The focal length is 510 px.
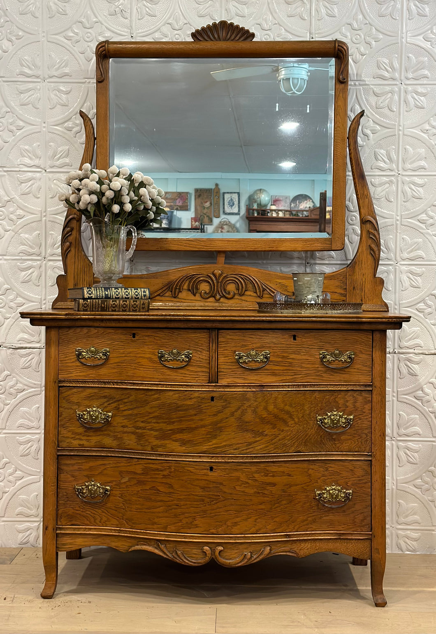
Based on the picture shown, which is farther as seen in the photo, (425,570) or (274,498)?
(425,570)

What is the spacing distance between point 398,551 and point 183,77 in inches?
91.5

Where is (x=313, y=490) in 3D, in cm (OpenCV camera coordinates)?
(33, 59, 173)

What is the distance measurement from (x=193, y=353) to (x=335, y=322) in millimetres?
490

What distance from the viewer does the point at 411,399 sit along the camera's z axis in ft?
7.57

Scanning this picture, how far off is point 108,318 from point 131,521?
71cm

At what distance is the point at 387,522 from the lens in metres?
2.30

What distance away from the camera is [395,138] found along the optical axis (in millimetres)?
2260

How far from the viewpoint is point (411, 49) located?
225 cm

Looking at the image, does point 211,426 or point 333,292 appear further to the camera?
point 333,292

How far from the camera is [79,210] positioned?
1.97 metres

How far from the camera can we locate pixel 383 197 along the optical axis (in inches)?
89.6

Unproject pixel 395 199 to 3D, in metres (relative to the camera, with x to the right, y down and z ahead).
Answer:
(0.80, -0.53, 2.27)

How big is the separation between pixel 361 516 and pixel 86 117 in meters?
1.94

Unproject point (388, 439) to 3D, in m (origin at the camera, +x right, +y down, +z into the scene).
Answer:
(0.78, 0.56, 2.31)

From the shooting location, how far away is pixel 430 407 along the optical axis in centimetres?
231

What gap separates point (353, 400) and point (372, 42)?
1.61 meters

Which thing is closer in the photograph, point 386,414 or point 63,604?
point 63,604

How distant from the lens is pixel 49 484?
1.76 m

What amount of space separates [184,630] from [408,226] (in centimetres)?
185

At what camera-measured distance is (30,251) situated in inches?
91.9
